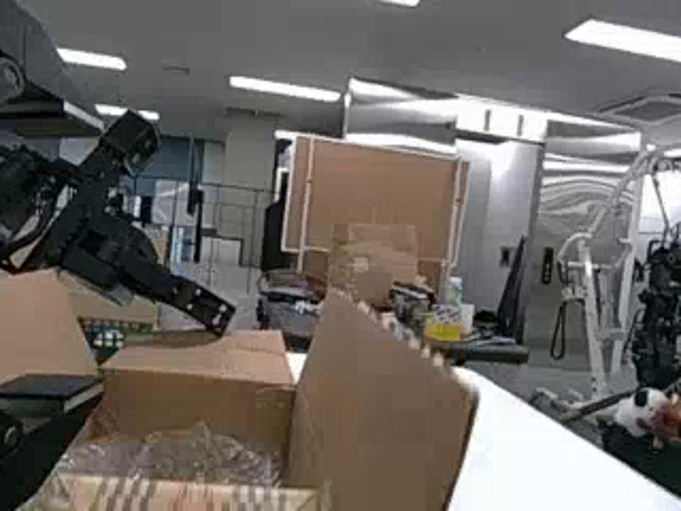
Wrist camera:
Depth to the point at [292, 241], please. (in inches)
137
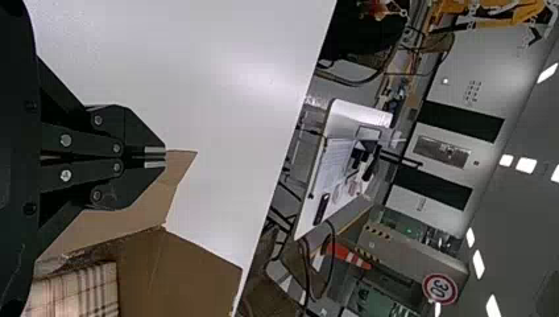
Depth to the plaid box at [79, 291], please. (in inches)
11
